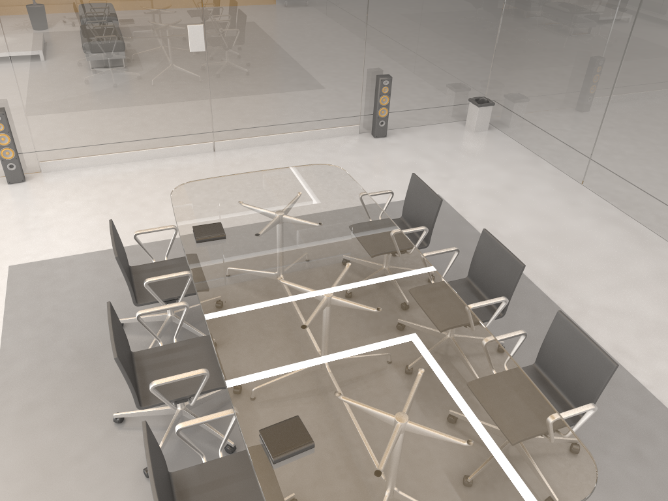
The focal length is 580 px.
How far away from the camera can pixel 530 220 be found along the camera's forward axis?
17.5 ft

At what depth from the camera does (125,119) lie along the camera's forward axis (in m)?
5.73

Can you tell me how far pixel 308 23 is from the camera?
19.3ft

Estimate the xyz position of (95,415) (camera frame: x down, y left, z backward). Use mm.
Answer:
(954, 1375, -3336)

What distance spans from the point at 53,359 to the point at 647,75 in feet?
17.1

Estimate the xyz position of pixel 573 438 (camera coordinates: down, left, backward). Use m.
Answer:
(0.80, -1.02, -2.47)

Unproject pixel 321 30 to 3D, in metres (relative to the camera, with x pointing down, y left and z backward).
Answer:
(-2.27, 0.13, -5.97)

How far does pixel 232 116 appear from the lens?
6.13 m

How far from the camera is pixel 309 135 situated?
658 centimetres

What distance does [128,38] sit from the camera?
17.5 feet

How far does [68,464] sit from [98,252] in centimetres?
199

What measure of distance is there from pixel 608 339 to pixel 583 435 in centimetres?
96

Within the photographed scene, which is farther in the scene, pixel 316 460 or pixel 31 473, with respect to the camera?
pixel 31 473

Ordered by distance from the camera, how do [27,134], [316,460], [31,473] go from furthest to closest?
[27,134] > [31,473] > [316,460]

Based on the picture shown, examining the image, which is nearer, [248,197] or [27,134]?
[248,197]

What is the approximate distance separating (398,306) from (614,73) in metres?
3.71

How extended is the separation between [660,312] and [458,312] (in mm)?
2159

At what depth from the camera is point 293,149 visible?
6.39 m

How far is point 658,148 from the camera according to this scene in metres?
5.07

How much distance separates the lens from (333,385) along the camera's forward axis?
2.66 metres

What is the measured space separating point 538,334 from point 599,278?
988 mm

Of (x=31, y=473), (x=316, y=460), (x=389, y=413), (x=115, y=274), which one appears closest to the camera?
(x=316, y=460)
